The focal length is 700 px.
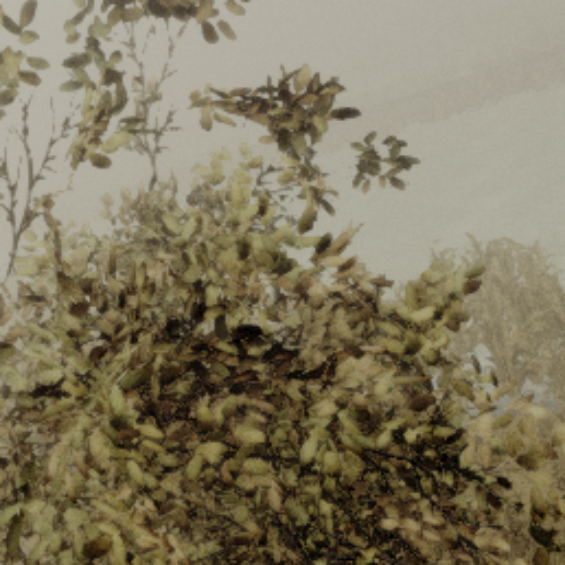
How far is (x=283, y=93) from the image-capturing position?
12.2 feet

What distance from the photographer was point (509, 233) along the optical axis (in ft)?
70.3

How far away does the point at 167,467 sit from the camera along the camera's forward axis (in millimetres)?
3618

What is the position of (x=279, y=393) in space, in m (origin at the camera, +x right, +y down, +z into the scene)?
(-0.05, 0.65, 4.18)

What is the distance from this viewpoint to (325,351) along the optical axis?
14.4ft

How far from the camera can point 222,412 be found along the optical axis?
141 inches

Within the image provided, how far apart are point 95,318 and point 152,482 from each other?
3.30 ft

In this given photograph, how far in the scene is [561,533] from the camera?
903cm

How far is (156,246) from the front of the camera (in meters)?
5.41

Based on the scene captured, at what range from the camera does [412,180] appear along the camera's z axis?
30.4m

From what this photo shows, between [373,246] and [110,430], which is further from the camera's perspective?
[373,246]

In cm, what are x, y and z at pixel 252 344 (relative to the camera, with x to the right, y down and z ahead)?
(-17, 30, 338)

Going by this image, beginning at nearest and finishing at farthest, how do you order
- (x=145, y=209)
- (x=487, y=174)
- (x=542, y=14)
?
1. (x=145, y=209)
2. (x=487, y=174)
3. (x=542, y=14)

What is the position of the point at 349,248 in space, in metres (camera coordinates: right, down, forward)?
(2.06, -1.17, 24.72)

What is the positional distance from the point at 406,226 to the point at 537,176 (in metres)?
4.64

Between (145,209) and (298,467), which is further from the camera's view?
(145,209)

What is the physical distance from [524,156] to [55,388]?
27340 millimetres

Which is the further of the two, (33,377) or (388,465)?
(33,377)

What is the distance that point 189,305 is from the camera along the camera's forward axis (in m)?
3.70

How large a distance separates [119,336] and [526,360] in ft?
35.7

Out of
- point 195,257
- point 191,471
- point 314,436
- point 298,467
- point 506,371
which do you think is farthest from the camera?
point 506,371
